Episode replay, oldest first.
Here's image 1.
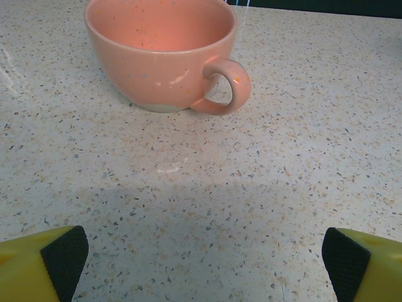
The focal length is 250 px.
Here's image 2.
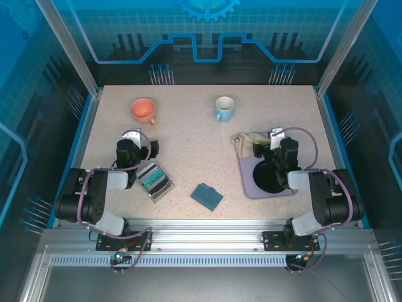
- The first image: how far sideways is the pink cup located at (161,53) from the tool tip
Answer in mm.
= 28 left
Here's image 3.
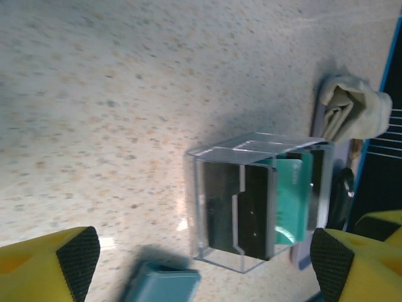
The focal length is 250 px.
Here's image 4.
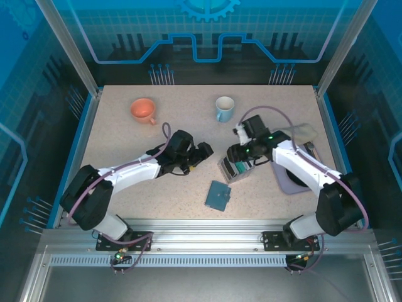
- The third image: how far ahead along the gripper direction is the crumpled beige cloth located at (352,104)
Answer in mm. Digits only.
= 241
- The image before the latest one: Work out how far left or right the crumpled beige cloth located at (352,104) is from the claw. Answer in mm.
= 189 right
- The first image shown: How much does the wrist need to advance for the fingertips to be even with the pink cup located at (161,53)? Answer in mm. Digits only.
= 97
